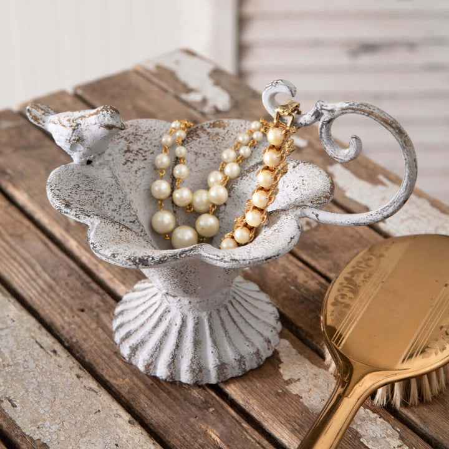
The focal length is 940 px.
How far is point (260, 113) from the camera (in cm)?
61.6
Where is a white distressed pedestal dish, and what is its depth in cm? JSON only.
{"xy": [196, 277], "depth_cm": 42.6}
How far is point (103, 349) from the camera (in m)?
0.47
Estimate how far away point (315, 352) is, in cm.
46.7
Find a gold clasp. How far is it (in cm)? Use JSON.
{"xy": [287, 111], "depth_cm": 40.4}
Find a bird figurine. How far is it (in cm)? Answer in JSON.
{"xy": [78, 129], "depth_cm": 42.0}
